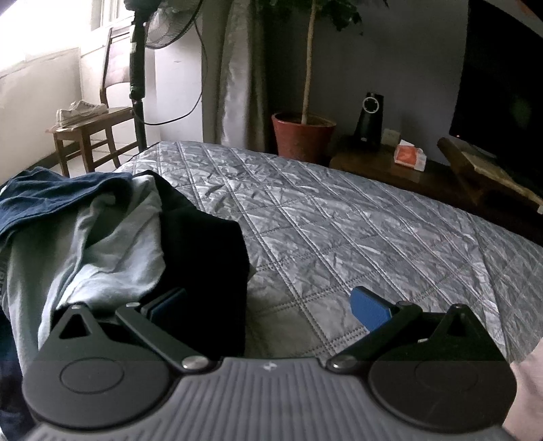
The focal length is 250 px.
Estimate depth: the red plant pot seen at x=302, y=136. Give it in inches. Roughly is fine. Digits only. 38
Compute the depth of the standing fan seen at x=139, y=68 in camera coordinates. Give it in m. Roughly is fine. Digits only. 0.73
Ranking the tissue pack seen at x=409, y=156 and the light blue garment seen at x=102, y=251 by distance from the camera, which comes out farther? tissue pack
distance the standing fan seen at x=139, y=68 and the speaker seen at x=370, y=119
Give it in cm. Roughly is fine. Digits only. 104
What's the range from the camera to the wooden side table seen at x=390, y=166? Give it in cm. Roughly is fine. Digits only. 96
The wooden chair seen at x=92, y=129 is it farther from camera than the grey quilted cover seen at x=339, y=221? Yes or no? yes
